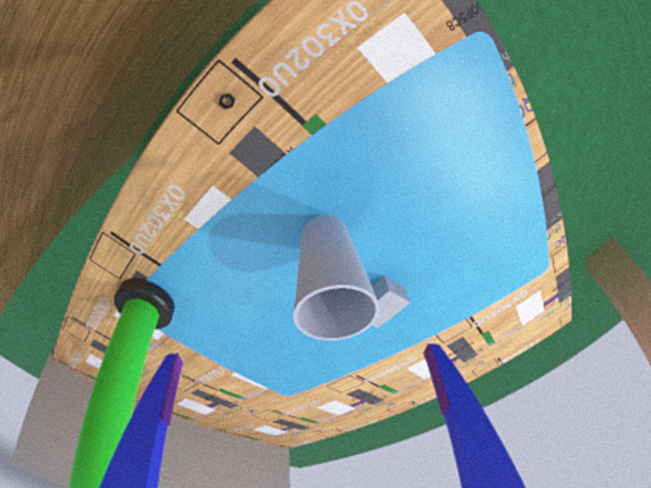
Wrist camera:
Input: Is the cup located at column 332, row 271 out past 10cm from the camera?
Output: yes
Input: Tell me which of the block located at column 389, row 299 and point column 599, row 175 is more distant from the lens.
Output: point column 599, row 175
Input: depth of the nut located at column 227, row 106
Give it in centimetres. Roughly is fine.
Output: approx. 23cm
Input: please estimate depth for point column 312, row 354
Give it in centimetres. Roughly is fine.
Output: approx. 48cm
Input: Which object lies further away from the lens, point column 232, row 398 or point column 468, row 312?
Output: point column 232, row 398
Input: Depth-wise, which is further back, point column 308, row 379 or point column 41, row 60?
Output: point column 308, row 379
